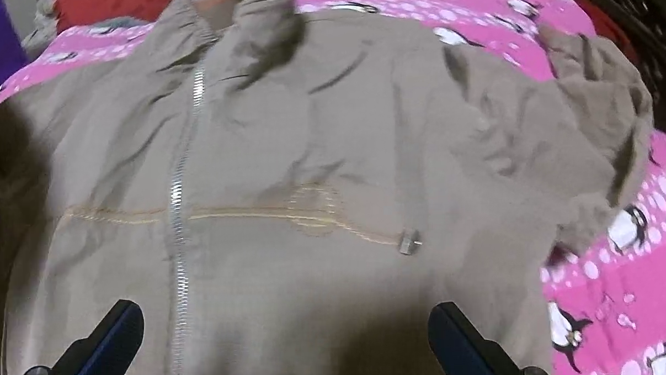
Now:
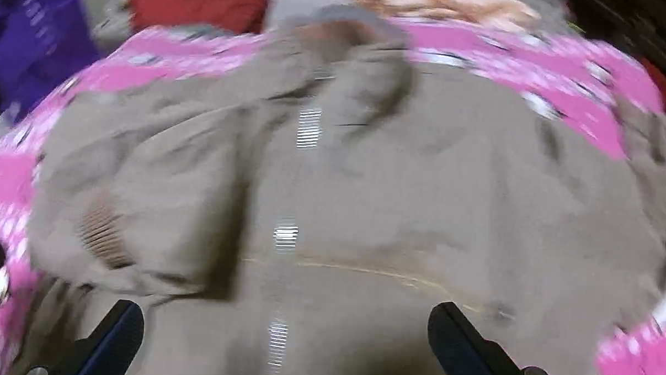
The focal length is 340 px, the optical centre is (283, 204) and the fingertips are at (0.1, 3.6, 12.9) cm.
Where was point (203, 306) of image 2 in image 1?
[107, 274]
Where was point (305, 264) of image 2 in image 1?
[198, 217]
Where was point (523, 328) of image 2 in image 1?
[443, 256]
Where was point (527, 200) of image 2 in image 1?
[430, 124]
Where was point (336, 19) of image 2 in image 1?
out of view
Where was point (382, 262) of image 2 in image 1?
[275, 205]
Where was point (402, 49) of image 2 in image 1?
out of view
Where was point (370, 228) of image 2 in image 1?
[260, 174]
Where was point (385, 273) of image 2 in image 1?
[279, 215]
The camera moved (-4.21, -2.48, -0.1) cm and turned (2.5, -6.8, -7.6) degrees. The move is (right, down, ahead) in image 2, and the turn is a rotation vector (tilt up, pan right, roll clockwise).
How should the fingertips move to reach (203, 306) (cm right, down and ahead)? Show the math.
Same point in image 1: (107, 274)
Lens distortion: too large to triangulate
Estimated depth ≈ 20.8 cm
Right of the camera ≈ -5.1 cm
Down from the camera ≈ 6.6 cm
Offset = (right, down, depth) − fingertips = (-5.1, 6.6, 20.8) − (0.1, 3.6, 12.9) = (-5.2, 3.0, 7.9) cm
Would closing now pinch that exact spot? no
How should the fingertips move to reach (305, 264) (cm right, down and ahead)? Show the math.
Same point in image 1: (198, 217)
Lens distortion: small
With the camera's turn undone = (198, 217) rotated by (-2.5, 6.8, 7.6) degrees = (238, 223)
Parallax in x = 238 − 305 = -67 px
Pixels from centre = 238 − 283 = -45 px
Depth = (focal length × move right − pixels from centre × move ahead) / parallax = (340 × (-4.21) − (-45) × (-0.1)) / (-67) = (-1431.4 − 4.5) / (-67) = -1435.9 / (-67) = 21.4 cm
Right of the camera = (x − centre x) × depth / focal length = (305 − 283) × 21.4 / 340 = 1.4 cm
Down from the camera = (y − centre y) × depth / focal length = (264 − 204) × 21.4 / 340 = 3.8 cm
Offset = (right, down, depth) − fingertips = (1.4, 3.8, 21.4) − (0.1, 3.6, 12.9) = (1.3, 0.2, 8.5) cm
Would closing now pinch that exact spot? no
